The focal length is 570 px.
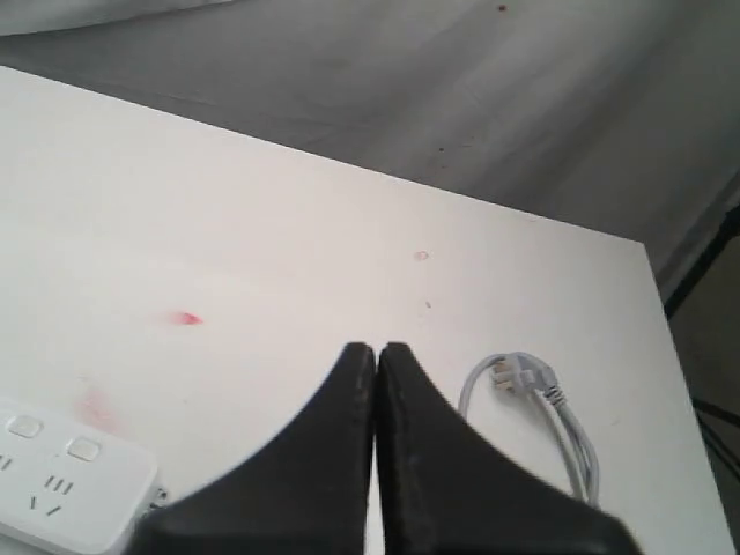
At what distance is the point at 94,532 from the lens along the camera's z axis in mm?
345

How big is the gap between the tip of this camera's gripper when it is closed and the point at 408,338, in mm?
422

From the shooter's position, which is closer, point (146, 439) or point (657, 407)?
point (146, 439)

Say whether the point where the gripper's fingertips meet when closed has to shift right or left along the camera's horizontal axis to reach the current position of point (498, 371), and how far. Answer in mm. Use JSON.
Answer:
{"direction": "right", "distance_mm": 119}

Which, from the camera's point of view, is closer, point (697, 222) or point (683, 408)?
point (683, 408)

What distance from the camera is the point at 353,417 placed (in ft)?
0.277

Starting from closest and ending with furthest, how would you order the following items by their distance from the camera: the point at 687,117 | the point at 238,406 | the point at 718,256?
the point at 238,406, the point at 687,117, the point at 718,256

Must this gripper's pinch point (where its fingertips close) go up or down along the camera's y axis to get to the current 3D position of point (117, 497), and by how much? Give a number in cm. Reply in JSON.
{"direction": "down", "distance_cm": 11.8}

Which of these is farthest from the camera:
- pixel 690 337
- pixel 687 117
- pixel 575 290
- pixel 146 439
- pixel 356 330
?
pixel 690 337

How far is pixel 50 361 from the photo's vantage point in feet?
1.462

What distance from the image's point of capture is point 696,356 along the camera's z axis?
158.0cm

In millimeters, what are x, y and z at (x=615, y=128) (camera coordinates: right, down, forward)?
(397, -202, 920)

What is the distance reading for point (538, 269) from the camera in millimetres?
649

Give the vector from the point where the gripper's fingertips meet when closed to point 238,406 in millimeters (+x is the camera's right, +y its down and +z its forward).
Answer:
(-104, 86, 332)

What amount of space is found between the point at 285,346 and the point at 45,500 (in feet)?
0.680

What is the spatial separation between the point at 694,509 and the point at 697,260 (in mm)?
663

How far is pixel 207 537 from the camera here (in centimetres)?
5.1

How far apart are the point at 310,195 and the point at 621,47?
0.526 meters

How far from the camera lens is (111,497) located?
35.9 centimetres

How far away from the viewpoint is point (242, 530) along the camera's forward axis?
52mm

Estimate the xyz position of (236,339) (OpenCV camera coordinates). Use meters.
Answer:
(-0.114, 0.073, 0.496)

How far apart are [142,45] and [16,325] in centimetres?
62.3

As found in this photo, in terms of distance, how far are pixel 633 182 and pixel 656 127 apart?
0.337 feet

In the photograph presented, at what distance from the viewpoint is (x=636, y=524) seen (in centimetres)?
45.2

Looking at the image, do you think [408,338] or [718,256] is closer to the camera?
[408,338]

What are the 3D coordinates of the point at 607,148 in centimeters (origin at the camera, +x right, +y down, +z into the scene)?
(39.4, -17.5, 94.4)

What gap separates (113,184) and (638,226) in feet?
2.849
